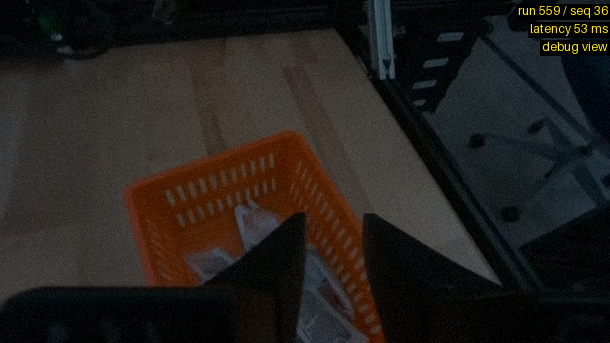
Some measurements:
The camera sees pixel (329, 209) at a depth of 8in.
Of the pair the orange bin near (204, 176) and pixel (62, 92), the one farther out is pixel (62, 92).
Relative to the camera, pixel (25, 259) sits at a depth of 8in.
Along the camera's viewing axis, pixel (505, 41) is 83in out.
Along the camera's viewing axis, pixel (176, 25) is 13in out.
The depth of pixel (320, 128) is 12in.
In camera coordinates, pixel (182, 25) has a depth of 13in.
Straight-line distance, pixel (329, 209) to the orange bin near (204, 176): 3in.
